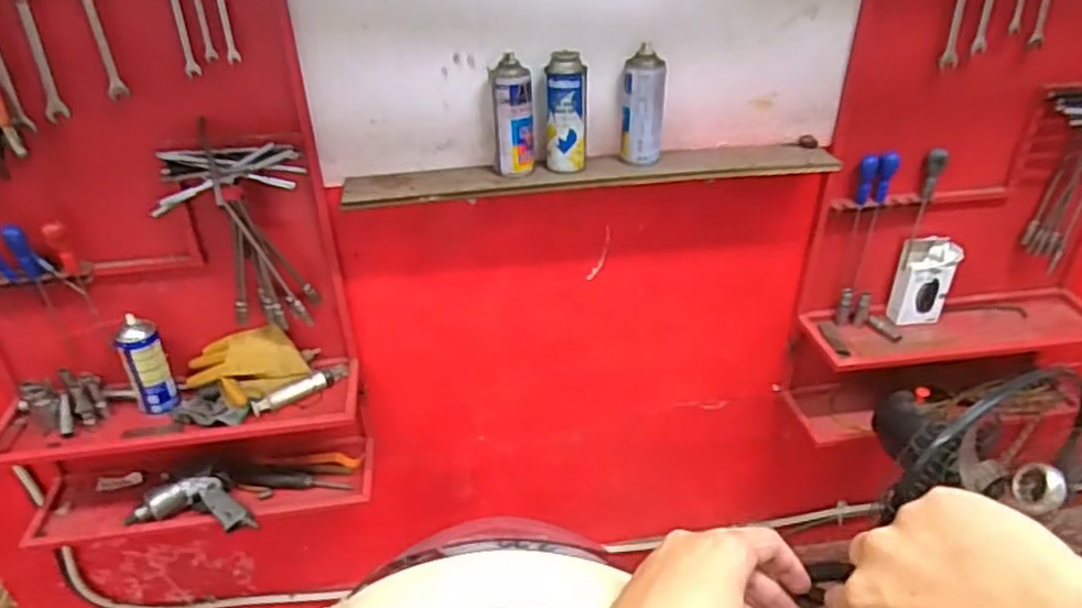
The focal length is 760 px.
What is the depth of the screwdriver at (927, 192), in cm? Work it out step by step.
Edge pixels: (947, 150), (910, 237)
Real size parallel to the image plane ~ 17.2 cm
Apparent size = sqrt((947 - 910)**2 + (237 - 150)**2) = 95 px
Distance from the camera = focal length * real size / apparent size = 760 * 17.2 / 95 = 137.6 cm
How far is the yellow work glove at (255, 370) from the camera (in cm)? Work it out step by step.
Edge pixels: (184, 387), (288, 336)
Real size parallel to the image plane ~ 19.9 cm
Apparent size = sqrt((288 - 184)**2 + (387 - 336)**2) = 116 px
Distance from the camera = focal length * real size / apparent size = 760 * 19.9 / 116 = 130.4 cm
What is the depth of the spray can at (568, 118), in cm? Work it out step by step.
Edge pixels: (565, 50), (565, 173)
Real size parallel to the image plane ~ 18.8 cm
Apparent size = 173 - 50 = 123 px
Distance from the camera = focal length * real size / apparent size = 760 * 18.8 / 123 = 116.2 cm
